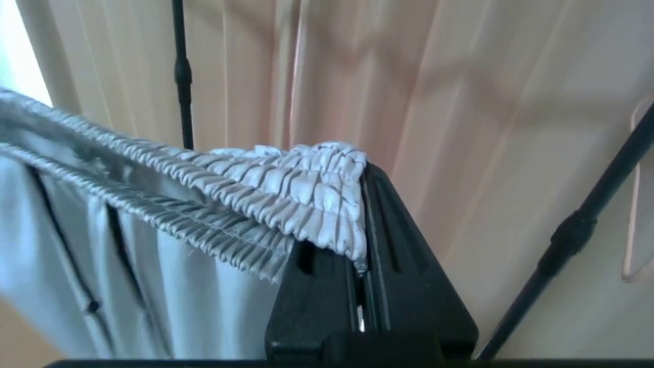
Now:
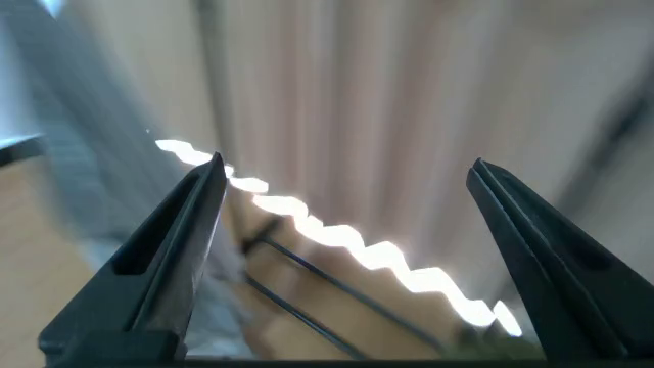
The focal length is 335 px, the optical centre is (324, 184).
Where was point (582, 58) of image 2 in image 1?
[526, 153]
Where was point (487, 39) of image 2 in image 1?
[444, 128]
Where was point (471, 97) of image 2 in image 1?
[430, 177]
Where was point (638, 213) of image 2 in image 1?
[579, 288]
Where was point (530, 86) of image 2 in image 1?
[482, 172]
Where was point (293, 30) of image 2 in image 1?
[263, 102]
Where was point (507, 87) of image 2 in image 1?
[462, 171]
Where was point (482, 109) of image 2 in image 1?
[440, 189]
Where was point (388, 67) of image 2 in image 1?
[354, 145]
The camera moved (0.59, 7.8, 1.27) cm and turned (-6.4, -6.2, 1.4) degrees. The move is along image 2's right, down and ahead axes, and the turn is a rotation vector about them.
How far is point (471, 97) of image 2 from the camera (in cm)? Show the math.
Same point in image 1: (430, 177)
Lens distortion: small
Corrected for the turn = (430, 177) rotated by (6.4, 6.2, -1.4) degrees = (472, 135)
Parallax in y = 135 - 97 = 38 px
Pixels from centre = 135 - 184 = -49 px
Depth = (focal length * move down - pixels from centre * move ahead) / parallax = (335 * 7.8 - (-49) * 1.27) / 38 = (2613 - (-62.23)) / 38 = 2675.23 / 38 = 70.4 cm
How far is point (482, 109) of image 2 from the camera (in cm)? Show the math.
Same point in image 1: (440, 189)
Lens distortion: small
Corrected for the turn = (440, 189) rotated by (6.4, 6.2, -1.4) degrees = (483, 147)
Parallax in y = 147 - 109 = 38 px
Pixels from centre = 147 - 184 = -37 px
Depth = (focal length * move down - pixels from centre * move ahead) / parallax = (335 * 7.8 - (-37) * 1.27) / 38 = (2613 - (-46.99)) / 38 = 2659.99 / 38 = 70.0 cm
